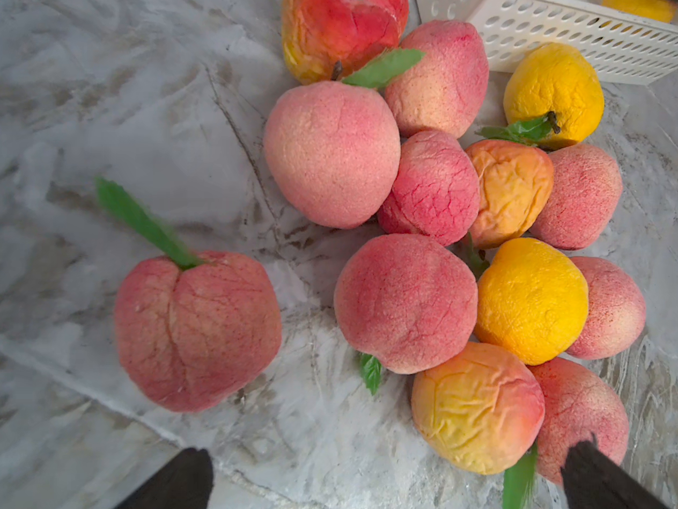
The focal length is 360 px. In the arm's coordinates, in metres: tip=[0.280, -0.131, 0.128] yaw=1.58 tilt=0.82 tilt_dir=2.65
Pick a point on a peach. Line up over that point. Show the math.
Peach: pixel (477, 398)
Spot straight below the gripper: (289, 405)
Gap right in the picture ≈ 0.080 m
Gap up in the picture ≈ 0.004 m
Picture right, in the arm's axes = (cos(yaw), sin(yaw)) = (cos(1.58), sin(1.58)) = (-0.009, 1.000)
Picture up, in the arm's axes = (-sin(yaw), cos(yaw)) = (-1.000, -0.009)
Move = gap right × picture right + gap up × picture up = 0.080 × (-0.009, 1.000) + 0.004 × (-1.000, -0.009) = (-0.005, 0.080) m
New position = tip + move = (0.280, -0.131) + (-0.005, 0.080) = (0.275, -0.051) m
Distance to move = √((-0.005)² + 0.080²) = 0.080 m
Already lined up (within 0.02 m)? 0.080 ≥ 0.02, so no
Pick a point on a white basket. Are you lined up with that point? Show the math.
White basket: pixel (523, 13)
Spot straight below the gripper: (289, 405)
Gap right in the picture ≈ 0.116 m
Gap up in the picture ≈ 0.219 m
Picture right, in the arm's axes = (cos(yaw), sin(yaw)) = (cos(1.58), sin(1.58)) = (-0.009, 1.000)
Picture up, in the arm's axes = (-sin(yaw), cos(yaw)) = (-1.000, -0.009)
Move = gap right × picture right + gap up × picture up = 0.116 × (-0.009, 1.000) + 0.219 × (-1.000, -0.009) = (-0.220, 0.114) m
New position = tip + move = (0.280, -0.131) + (-0.220, 0.114) = (0.060, -0.017) m
Distance to move = √((-0.220)² + 0.114²) = 0.248 m
Lined up (within 0.02 m)? 0.248 ≥ 0.02, so no
